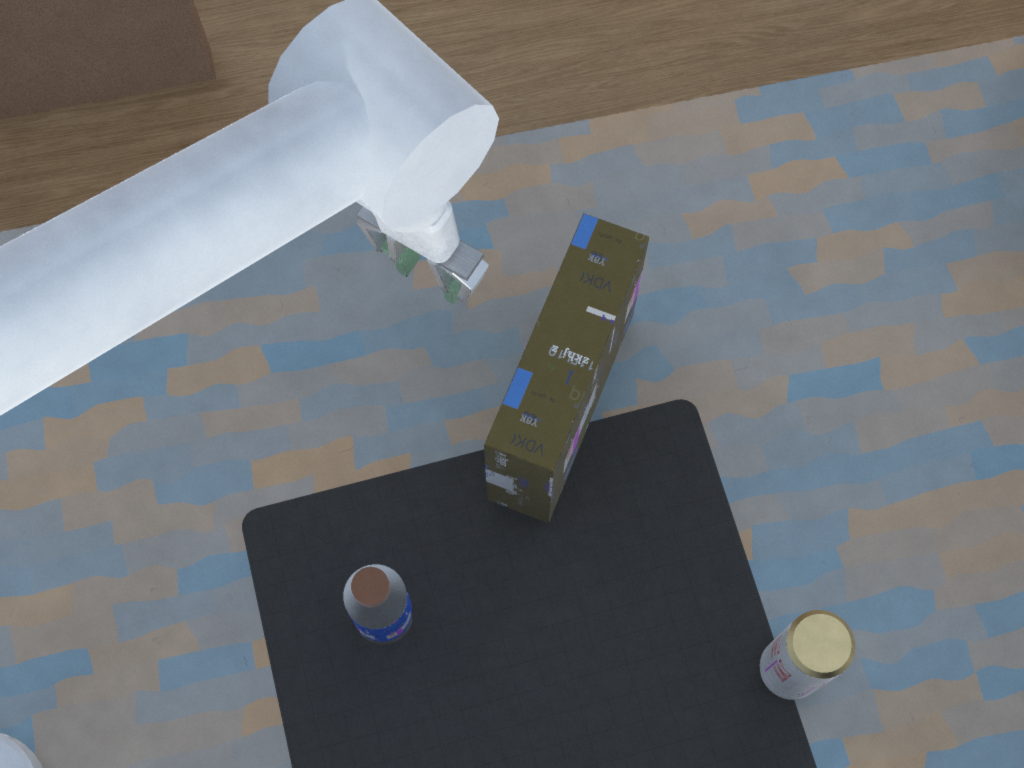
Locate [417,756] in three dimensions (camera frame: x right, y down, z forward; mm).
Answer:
(-79, 313, 1179)

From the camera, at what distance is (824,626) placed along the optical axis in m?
1.082

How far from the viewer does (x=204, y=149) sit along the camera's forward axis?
2.401ft

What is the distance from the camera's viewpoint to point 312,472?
126.5 cm

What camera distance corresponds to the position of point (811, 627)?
1.082 m

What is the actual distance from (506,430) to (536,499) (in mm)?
108

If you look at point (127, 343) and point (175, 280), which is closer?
point (175, 280)

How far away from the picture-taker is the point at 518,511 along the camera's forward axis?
49.20 inches

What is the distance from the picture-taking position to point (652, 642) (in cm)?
121.2

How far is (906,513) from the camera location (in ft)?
4.108

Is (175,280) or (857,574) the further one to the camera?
(857,574)

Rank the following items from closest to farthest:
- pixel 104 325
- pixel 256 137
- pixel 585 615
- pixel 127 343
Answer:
pixel 104 325 < pixel 256 137 < pixel 585 615 < pixel 127 343

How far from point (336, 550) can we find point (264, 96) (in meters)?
1.224

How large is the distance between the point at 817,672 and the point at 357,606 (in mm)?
362

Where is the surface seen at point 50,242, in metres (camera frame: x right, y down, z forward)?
(-0.222, -0.068, 0.675)

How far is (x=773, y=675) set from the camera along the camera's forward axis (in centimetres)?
115.3

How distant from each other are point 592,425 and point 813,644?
303 mm
